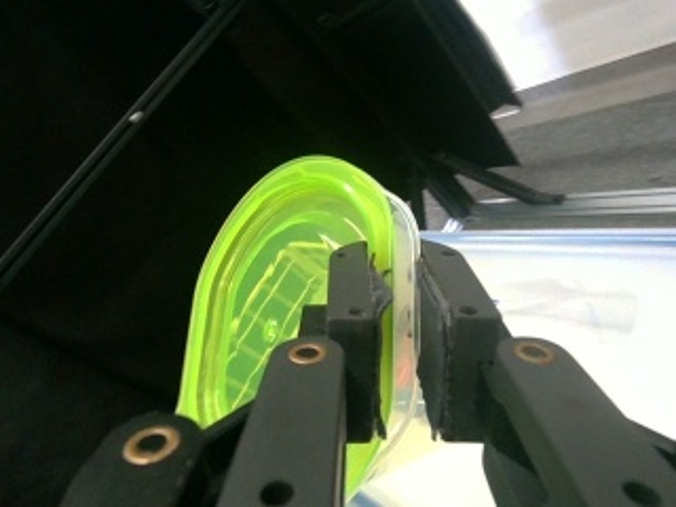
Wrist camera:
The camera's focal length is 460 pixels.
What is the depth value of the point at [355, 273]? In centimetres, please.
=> 10.2 centimetres
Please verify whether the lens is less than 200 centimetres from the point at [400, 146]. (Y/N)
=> Y
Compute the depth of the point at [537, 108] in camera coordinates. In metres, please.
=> 1.624 metres
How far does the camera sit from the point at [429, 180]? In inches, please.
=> 54.3 inches
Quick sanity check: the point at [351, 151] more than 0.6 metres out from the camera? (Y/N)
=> Y
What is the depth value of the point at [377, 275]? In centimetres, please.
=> 11.3 centimetres
